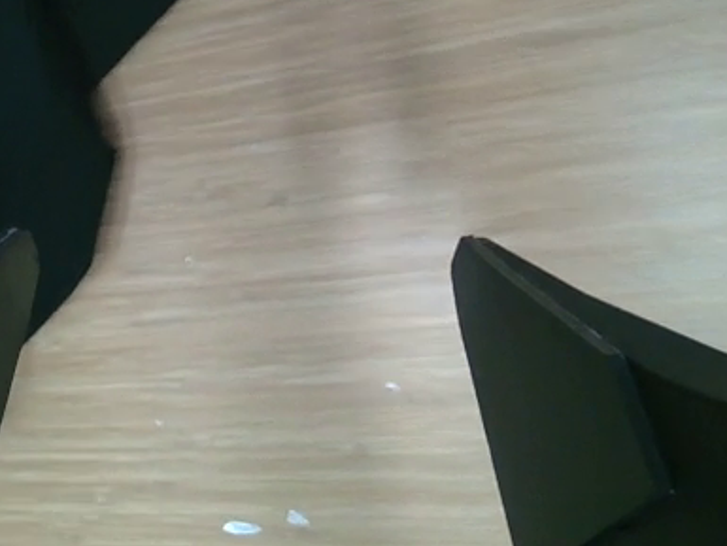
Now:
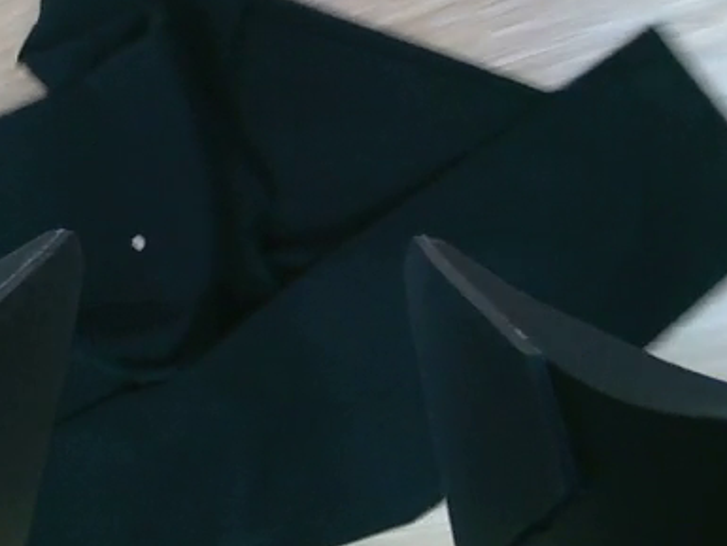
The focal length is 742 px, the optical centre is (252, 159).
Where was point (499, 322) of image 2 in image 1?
on the gripper
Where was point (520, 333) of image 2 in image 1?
on the gripper
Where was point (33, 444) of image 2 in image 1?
on the gripper
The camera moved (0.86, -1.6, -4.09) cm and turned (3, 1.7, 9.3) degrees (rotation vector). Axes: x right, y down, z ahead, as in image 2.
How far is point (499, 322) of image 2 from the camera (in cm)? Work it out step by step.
Same point in image 1: it moves with the camera, so can't triangulate
Estimated depth ≈ 9.6 cm
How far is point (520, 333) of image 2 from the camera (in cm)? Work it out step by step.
Same point in image 1: it moves with the camera, so can't triangulate
Estimated depth ≈ 9.2 cm
